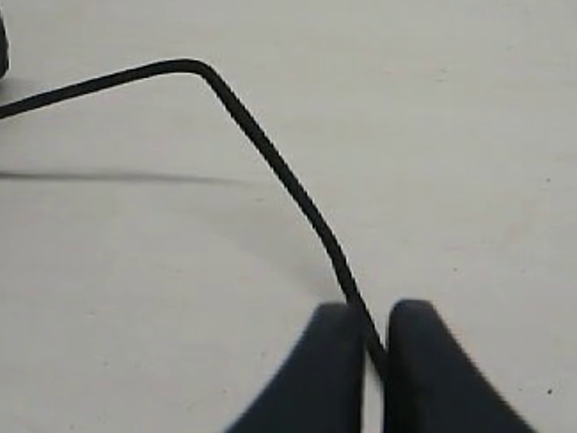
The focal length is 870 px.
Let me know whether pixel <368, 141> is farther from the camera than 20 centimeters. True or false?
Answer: True
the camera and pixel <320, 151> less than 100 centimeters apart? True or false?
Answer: True
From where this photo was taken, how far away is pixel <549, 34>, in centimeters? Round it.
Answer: 61 centimeters
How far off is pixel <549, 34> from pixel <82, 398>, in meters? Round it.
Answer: 0.42 meters
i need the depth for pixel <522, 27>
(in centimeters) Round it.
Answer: 62 centimeters
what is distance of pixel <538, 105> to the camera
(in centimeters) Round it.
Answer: 53 centimeters
